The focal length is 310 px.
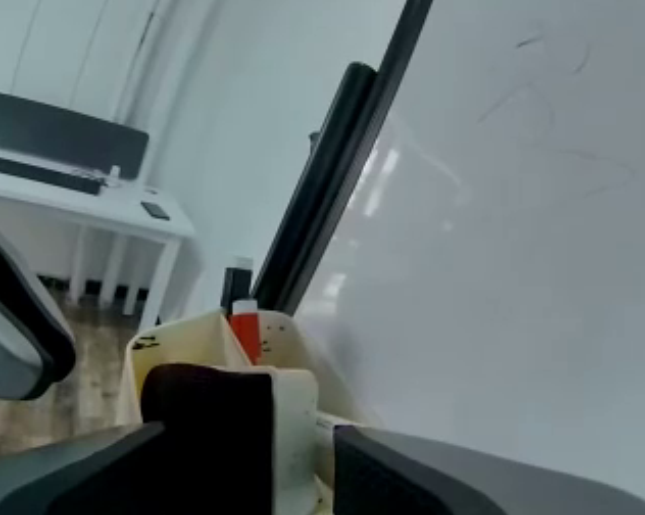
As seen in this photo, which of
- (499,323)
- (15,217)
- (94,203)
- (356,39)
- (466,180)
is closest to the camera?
(499,323)

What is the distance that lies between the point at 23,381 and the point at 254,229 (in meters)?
0.893

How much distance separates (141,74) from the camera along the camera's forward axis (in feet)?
3.935

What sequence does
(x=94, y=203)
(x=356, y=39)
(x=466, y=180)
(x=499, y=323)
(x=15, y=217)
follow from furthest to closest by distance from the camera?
(x=15, y=217), (x=94, y=203), (x=356, y=39), (x=466, y=180), (x=499, y=323)

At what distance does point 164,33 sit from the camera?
117.9cm

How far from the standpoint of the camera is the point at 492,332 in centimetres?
11.5

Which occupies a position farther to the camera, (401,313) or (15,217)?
(15,217)

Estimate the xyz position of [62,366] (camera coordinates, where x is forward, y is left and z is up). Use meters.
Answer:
(0.101, 0.114, -0.049)

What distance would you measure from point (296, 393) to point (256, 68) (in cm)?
136.3

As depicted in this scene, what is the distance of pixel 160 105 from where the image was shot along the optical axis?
1.289m

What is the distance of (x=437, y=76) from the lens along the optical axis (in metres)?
0.152

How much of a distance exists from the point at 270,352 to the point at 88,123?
59.54 inches

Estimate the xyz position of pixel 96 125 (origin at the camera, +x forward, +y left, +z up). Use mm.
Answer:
(1105, 993, 629)

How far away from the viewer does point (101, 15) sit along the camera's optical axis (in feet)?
3.202

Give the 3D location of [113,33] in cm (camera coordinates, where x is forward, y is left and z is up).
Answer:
(104.4, 90.6, 107.6)

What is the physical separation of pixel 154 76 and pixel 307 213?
1.564m

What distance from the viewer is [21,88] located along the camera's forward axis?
88.9cm

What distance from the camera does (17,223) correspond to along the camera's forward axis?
1.095 metres

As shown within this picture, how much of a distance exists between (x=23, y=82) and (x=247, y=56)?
1063mm

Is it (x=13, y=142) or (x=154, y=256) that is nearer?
(x=13, y=142)

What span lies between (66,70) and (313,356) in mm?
1683

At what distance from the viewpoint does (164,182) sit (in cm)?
144.8

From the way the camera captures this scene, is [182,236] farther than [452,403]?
Yes
